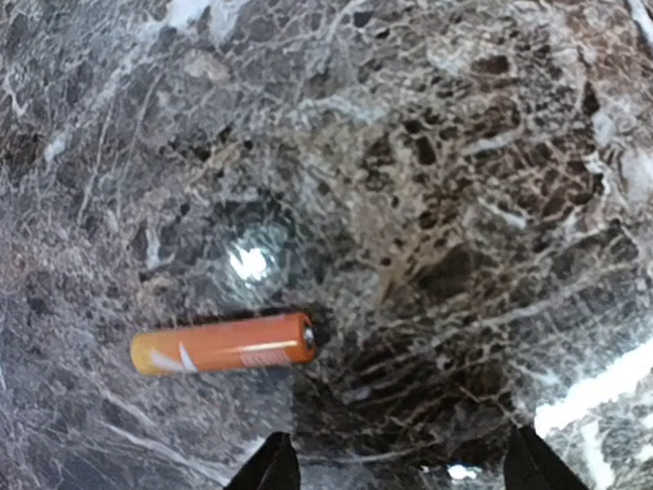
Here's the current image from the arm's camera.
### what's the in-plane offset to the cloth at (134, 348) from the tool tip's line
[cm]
The camera can't see the cloth from here.

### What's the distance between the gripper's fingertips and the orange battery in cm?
roughly 4.5cm

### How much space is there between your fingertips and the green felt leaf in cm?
I can't see the green felt leaf here.

